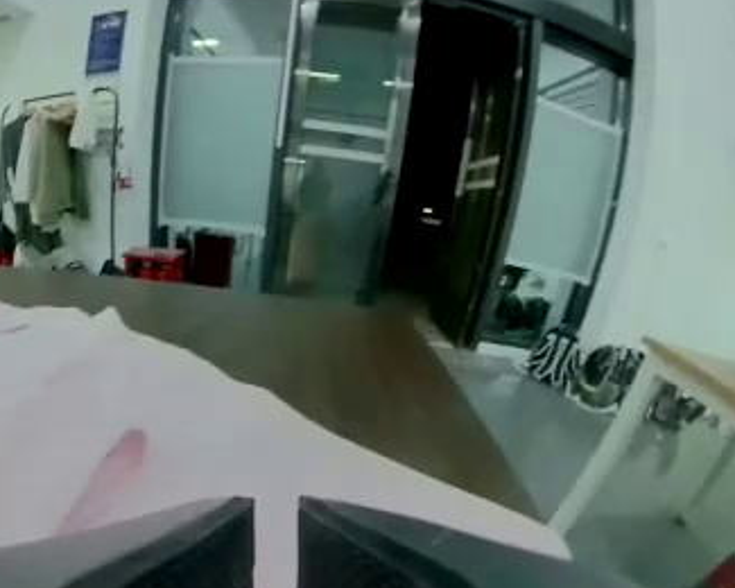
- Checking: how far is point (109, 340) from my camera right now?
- About 24 cm.
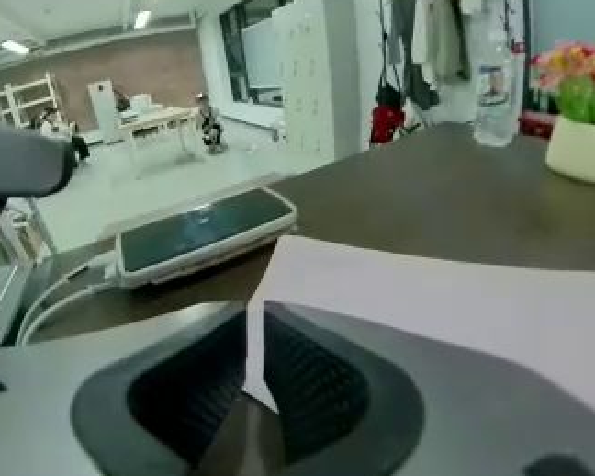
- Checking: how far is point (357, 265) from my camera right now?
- About 23 cm.
